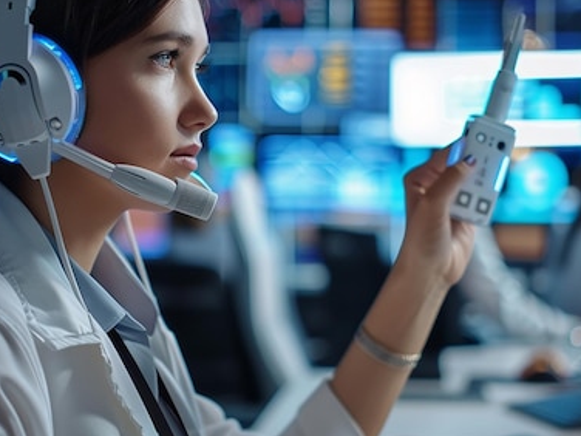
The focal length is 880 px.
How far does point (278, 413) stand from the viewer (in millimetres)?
1690

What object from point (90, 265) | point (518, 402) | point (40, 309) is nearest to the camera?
point (40, 309)

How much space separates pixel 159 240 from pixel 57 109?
467cm

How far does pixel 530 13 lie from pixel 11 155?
5169mm

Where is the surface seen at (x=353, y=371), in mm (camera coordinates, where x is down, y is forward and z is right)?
(200, 1148, 82)

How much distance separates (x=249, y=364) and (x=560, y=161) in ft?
11.0

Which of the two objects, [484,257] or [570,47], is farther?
[570,47]

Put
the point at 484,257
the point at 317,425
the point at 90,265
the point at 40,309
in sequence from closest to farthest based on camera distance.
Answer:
the point at 40,309, the point at 90,265, the point at 317,425, the point at 484,257

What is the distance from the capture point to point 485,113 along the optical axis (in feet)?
3.81

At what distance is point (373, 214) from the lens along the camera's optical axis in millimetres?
5516

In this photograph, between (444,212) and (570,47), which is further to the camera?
(570,47)

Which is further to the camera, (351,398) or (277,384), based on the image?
(277,384)

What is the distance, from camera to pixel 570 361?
2.26 meters

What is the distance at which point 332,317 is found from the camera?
283cm

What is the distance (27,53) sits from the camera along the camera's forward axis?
76cm

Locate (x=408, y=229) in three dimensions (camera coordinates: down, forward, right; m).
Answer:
(0.02, 1.16, 0.16)

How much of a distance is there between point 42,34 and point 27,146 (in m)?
0.12

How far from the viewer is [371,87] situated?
5518 mm

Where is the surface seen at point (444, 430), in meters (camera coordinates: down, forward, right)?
(0.38, 1.58, 0.28)

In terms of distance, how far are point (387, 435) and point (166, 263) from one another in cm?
170

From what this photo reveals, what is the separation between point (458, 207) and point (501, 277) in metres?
1.91

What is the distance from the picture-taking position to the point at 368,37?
218 inches

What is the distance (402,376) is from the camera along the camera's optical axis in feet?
3.76
